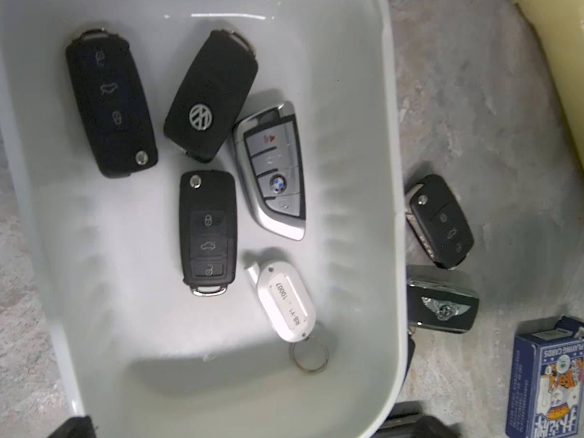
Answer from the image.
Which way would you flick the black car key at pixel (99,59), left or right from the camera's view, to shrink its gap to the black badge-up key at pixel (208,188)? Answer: Right.
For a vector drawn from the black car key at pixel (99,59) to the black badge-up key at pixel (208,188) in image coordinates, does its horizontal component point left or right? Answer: Right.
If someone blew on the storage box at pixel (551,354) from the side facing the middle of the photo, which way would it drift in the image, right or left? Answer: Right.
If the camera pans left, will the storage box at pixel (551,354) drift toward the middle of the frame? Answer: No.
